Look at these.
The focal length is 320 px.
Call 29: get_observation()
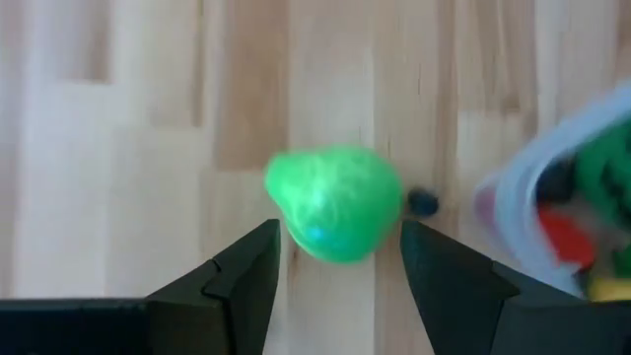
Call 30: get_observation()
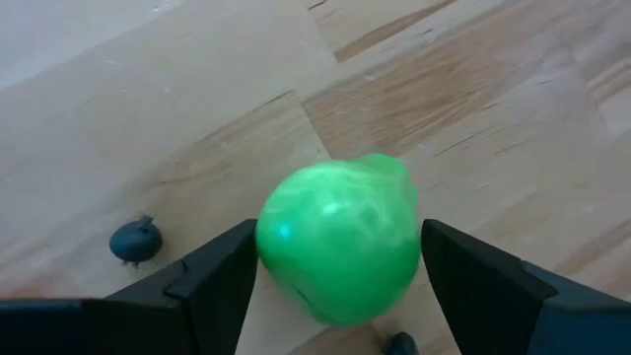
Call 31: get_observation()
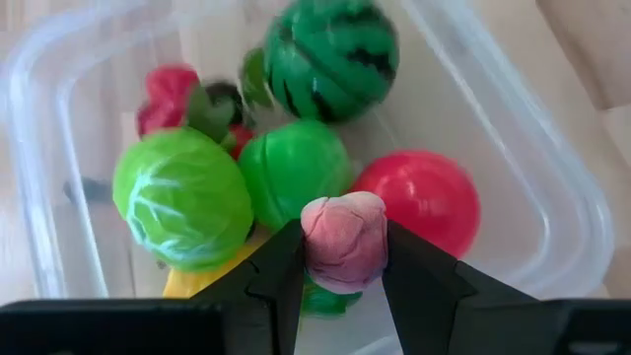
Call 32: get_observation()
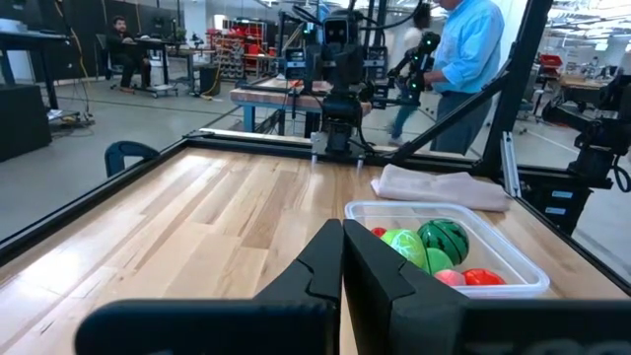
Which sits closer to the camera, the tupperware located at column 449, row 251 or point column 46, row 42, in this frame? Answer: The tupperware located at column 449, row 251
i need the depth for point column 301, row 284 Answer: 63 mm
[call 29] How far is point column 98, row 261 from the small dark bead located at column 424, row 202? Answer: 163 mm
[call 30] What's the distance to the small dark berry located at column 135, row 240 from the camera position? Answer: 105 mm
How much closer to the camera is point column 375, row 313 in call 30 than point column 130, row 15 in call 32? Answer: 4179 mm
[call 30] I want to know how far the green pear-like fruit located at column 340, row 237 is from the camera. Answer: 91 mm
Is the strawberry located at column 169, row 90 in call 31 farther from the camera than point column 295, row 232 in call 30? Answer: Yes
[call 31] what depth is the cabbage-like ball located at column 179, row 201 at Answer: 94 mm
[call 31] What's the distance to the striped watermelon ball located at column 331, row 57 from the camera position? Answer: 129 mm
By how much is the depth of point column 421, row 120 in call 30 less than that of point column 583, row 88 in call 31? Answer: 45 mm
